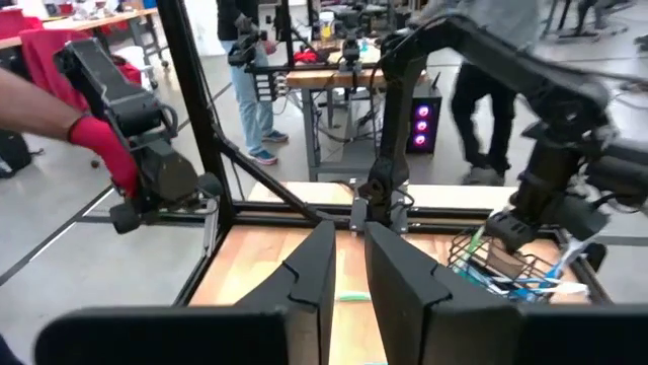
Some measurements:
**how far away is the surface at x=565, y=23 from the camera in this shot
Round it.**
5.1 m or so.

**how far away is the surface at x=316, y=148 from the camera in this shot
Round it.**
2.1 m or so.

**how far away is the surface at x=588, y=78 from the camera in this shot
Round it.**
0.4 m or so.

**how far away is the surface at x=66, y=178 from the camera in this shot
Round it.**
2.7 m or so.

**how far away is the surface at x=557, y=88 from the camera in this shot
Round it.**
0.4 m or so.

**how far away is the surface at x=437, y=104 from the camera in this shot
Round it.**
2.5 m or so.

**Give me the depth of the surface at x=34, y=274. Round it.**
1.9 m from the camera.

